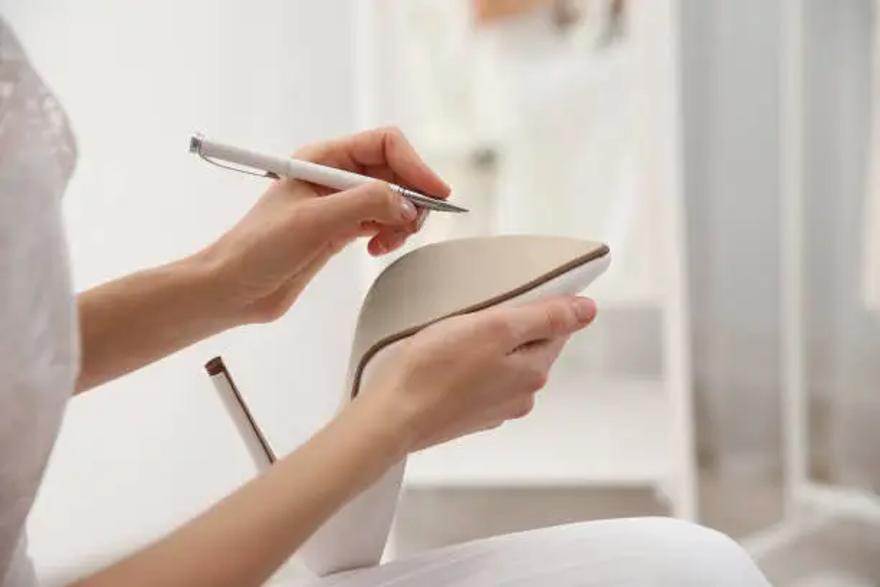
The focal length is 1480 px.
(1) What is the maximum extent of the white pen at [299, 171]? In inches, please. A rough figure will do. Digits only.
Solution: 5
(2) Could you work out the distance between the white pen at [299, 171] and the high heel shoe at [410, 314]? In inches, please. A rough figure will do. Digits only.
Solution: 4
